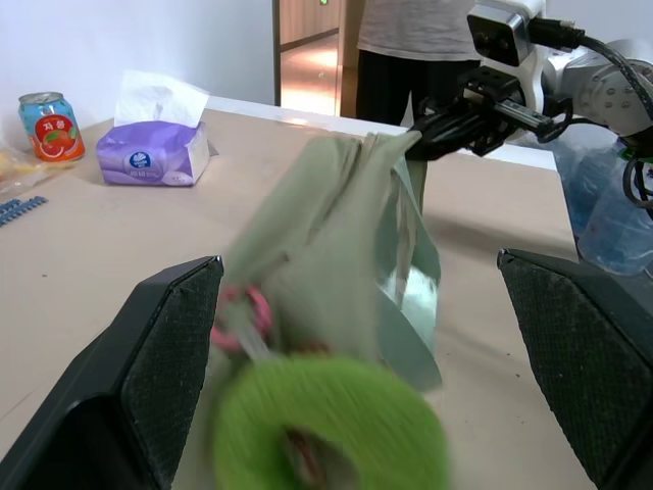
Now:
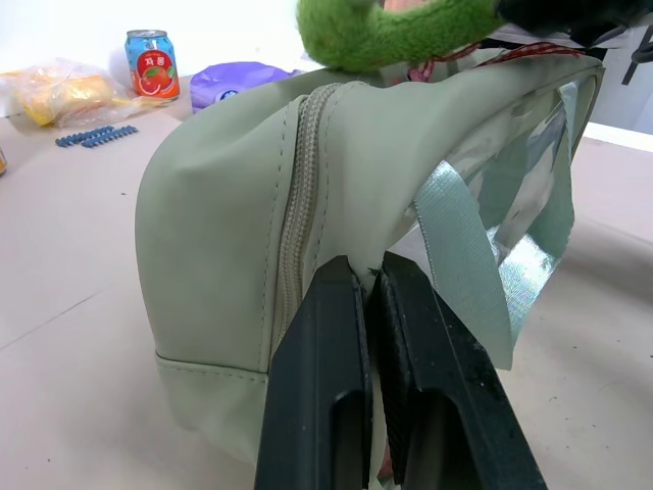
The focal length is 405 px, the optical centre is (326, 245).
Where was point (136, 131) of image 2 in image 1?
[45, 201]
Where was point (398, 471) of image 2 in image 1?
on the gripper
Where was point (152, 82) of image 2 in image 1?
[54, 145]
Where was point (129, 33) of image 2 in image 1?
[21, 99]
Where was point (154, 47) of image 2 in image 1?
[52, 112]
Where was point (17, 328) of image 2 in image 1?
out of view
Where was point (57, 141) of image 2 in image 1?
out of view
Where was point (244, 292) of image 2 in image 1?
hidden
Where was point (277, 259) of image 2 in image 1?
hidden
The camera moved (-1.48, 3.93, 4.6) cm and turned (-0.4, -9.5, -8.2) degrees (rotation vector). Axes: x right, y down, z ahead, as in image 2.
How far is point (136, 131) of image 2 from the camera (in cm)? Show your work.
Match in image 1: (45, 201)
Lens distortion: small
Without the rotation = (45, 201) rotated by (0.4, 9.5, 8.2) degrees = (143, 171)
Disparity in y = 171 - 131 = 40 px
Pixels from centre = 171 - 245 = -74 px
Depth = (focal length × move down - pixels from centre × move ahead) / disparity = (405 × 3.93 - (-74) × 4.6) / 40 = (1591.65 - (-340.4)) / 40 = 1932.05 / 40 = 48.3 cm
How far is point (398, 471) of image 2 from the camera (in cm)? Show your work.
Match in image 1: it moves with the camera, so can't triangulate
Depth by eye ≈ 6.7 cm
